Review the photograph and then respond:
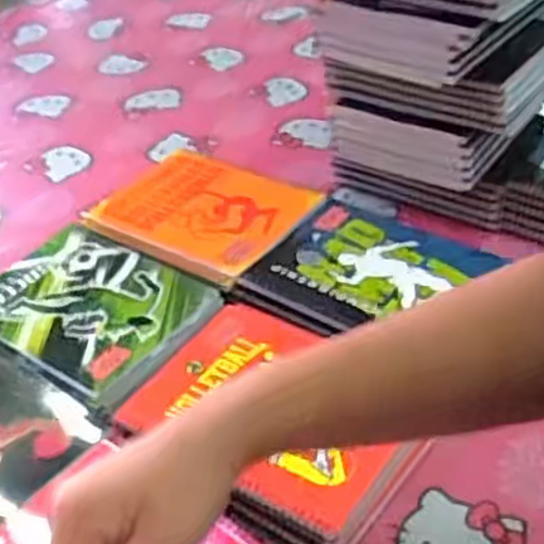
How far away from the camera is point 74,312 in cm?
75.3

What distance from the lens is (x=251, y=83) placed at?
1.201m

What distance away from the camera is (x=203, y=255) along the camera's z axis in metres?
0.800

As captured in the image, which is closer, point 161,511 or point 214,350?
point 161,511

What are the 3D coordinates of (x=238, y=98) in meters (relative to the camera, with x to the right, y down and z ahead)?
(-0.046, -0.238, 1.148)

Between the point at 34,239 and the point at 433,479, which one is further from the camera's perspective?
the point at 34,239

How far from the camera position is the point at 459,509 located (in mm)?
602

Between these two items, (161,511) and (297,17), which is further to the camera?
(297,17)

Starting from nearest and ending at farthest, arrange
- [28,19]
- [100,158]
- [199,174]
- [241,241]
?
[241,241] < [199,174] < [100,158] < [28,19]

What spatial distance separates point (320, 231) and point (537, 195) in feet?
0.688

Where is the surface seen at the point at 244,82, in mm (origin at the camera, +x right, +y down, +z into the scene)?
(-39, -271, 1195)

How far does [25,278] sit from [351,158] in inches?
13.48

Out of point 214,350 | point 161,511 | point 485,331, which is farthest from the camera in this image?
point 214,350

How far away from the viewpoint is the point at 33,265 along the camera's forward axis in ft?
2.655

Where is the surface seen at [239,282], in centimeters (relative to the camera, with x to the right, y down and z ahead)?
(-2.9, 0.9, 76.5)

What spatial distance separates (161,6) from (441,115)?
0.837 metres

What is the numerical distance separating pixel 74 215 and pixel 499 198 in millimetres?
464

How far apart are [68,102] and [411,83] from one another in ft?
1.829

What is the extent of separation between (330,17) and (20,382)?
43.2cm

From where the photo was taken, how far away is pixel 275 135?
1.024 meters

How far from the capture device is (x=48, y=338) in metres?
0.729

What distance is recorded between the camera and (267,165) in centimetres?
102.7

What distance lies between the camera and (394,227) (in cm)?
80.6
